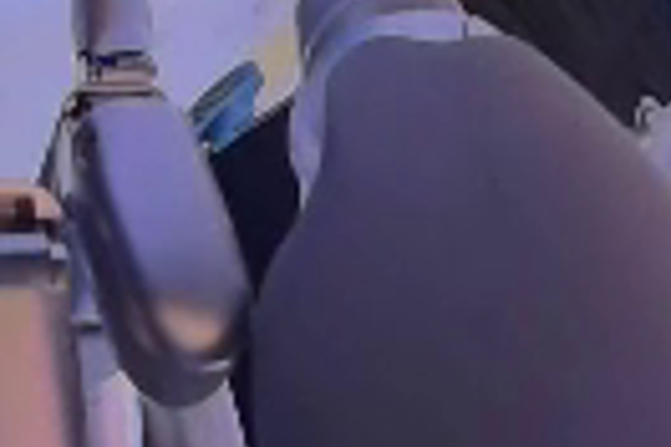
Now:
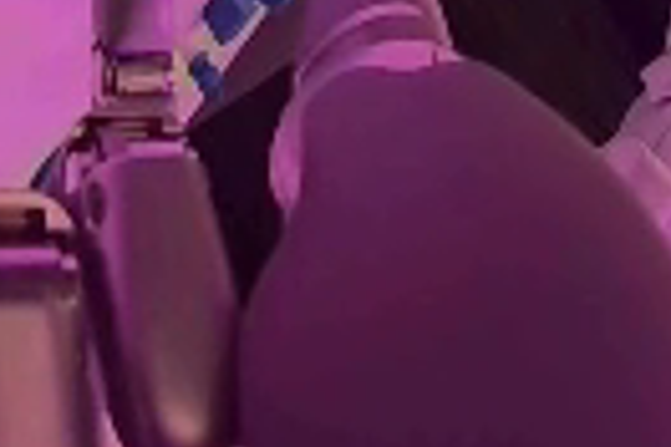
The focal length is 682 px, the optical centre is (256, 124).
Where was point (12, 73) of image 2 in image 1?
[195, 13]
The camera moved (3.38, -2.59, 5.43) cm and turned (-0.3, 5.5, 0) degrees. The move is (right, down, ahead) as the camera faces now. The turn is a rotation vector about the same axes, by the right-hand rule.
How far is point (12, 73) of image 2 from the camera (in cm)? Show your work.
Match in image 1: (195, 13)
Lens distortion: too large to triangulate
Depth by eye ≈ 24.0 cm
